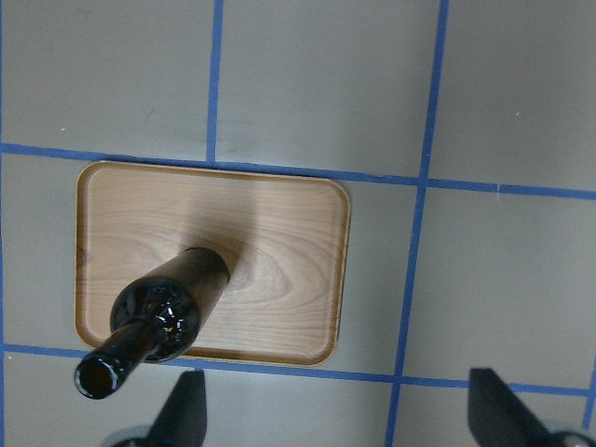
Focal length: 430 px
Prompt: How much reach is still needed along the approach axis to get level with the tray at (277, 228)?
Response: 34.1 cm from the fingertips.

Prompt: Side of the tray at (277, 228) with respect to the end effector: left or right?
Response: That's left.

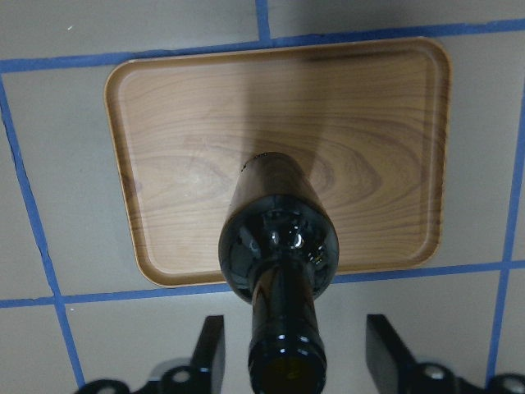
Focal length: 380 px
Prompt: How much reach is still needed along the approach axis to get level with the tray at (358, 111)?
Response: 20.4 cm from the fingertips.

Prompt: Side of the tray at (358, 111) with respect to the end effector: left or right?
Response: That's right.

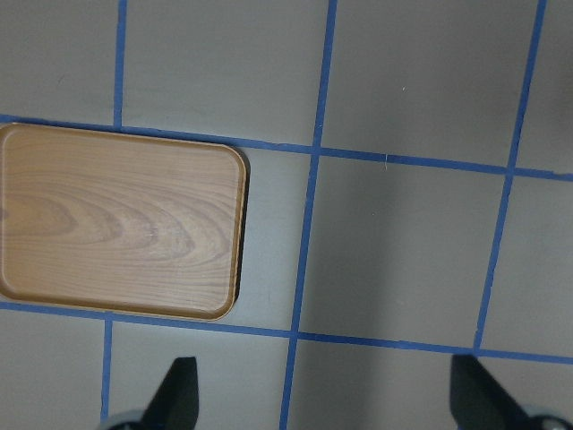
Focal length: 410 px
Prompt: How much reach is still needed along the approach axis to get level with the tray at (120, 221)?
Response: 36.1 cm from the fingertips.

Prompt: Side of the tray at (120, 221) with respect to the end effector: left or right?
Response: That's left.

